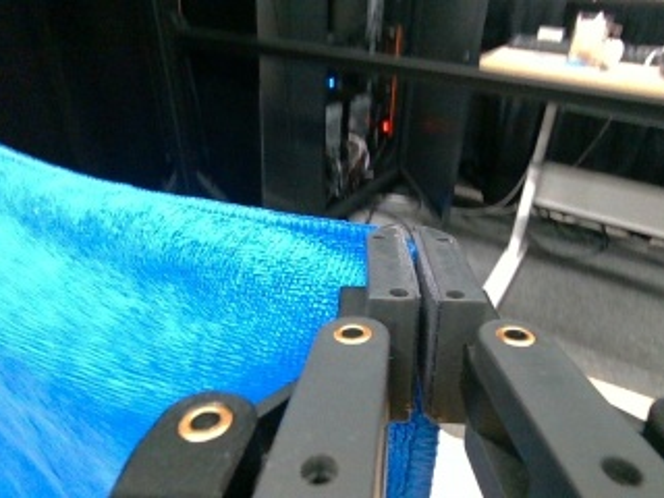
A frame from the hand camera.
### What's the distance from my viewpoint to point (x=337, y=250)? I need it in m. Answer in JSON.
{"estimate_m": 0.15}

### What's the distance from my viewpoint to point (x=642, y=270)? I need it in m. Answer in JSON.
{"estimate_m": 1.53}

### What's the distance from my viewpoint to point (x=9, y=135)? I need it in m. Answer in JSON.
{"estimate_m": 1.15}

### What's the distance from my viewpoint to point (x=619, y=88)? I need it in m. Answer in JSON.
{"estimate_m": 0.77}

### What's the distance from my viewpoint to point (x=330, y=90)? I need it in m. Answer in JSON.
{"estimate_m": 1.68}

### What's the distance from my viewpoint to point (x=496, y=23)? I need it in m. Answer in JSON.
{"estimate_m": 1.65}

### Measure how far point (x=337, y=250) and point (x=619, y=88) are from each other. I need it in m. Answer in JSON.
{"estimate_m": 0.85}

